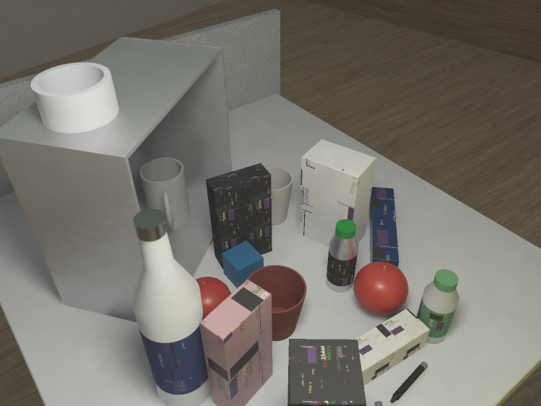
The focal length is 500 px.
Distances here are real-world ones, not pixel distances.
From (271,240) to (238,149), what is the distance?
33.2 cm

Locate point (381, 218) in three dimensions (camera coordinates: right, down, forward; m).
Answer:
(0.196, 0.027, 0.878)

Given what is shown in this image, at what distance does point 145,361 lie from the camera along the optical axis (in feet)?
2.313

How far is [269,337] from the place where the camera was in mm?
627

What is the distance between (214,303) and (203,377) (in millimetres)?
110

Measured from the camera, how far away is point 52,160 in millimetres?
583

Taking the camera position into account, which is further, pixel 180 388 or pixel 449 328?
pixel 449 328

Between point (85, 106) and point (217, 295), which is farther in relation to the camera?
point (217, 295)

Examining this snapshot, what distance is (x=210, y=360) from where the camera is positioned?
585 mm

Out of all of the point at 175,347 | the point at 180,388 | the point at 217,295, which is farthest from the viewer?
the point at 217,295

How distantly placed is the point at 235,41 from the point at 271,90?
0.188m

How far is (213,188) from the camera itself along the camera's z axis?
740 millimetres

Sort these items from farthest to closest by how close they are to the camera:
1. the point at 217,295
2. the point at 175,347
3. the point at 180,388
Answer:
the point at 217,295
the point at 180,388
the point at 175,347

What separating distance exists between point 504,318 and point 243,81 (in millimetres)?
799

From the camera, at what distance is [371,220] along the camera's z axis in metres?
0.885

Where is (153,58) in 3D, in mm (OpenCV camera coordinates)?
(-178, -220, 755)

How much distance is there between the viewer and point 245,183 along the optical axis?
0.751 m

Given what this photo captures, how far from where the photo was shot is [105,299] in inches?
29.19

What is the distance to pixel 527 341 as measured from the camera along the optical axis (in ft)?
2.372

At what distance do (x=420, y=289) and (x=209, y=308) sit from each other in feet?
1.121

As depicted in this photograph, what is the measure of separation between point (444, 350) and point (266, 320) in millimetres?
288

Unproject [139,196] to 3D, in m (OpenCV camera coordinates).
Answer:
(-0.255, -0.013, 0.965)

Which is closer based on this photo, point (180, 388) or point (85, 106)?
point (85, 106)
